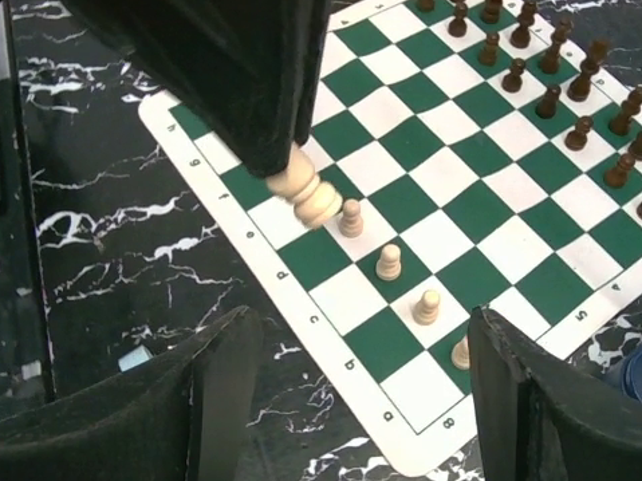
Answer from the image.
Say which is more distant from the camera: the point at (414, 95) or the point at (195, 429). point at (414, 95)
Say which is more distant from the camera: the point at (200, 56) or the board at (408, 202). board at (408, 202)
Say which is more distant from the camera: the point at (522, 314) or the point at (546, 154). point at (546, 154)
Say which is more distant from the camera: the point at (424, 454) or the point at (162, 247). point at (162, 247)
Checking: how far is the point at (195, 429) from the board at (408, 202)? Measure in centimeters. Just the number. 31.4
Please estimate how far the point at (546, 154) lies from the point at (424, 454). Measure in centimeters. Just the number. 23.8
